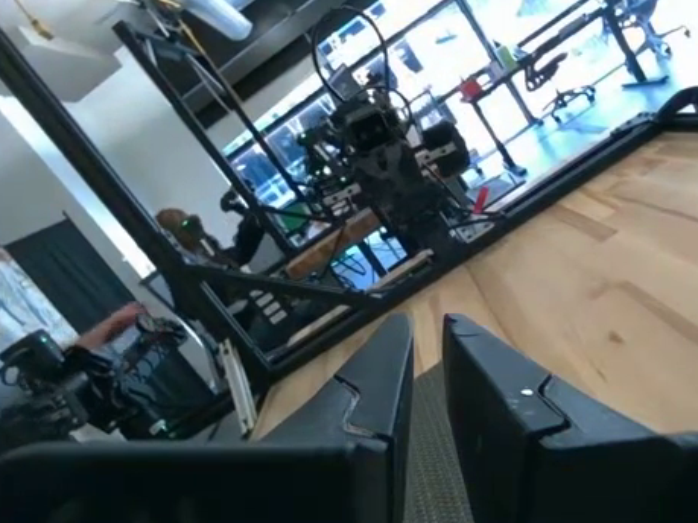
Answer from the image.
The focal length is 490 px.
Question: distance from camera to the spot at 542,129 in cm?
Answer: The camera is separated from the spot at 542,129 by 383 centimetres.

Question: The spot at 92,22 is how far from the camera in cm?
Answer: The range from the camera to the spot at 92,22 is 326 centimetres.

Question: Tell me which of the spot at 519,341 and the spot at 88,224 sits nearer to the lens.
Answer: In the depth comparison of the spot at 519,341 and the spot at 88,224, the closer one is the spot at 519,341.

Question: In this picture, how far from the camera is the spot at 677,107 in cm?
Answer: In camera coordinates, the spot at 677,107 has a depth of 67 centimetres.

